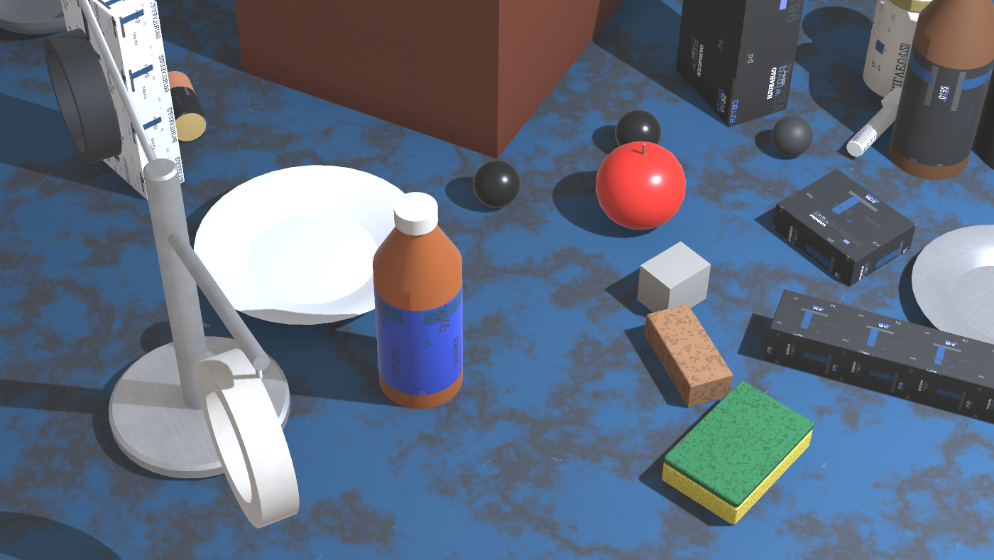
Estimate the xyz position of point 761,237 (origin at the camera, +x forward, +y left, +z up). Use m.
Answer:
(1.393, -0.217, 0.035)

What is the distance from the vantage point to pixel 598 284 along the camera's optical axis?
1.352 m

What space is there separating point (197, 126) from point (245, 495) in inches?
19.45

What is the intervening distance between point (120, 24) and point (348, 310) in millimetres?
279

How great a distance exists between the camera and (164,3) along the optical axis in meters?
1.619

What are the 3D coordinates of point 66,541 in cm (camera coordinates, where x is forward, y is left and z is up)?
(116.7, 29.6, -18.0)

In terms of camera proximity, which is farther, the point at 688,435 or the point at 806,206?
the point at 806,206

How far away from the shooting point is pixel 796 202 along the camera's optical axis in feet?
4.534

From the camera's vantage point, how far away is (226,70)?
1.546 meters

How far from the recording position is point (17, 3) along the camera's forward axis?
1609mm

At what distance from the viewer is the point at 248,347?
1000 mm

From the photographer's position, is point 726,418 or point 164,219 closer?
point 164,219

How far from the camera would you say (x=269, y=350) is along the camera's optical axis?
51.06 inches

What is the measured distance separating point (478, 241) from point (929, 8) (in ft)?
1.343

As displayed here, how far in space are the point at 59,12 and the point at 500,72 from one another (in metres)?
0.468

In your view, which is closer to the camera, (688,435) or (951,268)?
(688,435)

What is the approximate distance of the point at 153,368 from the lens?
4.146 ft
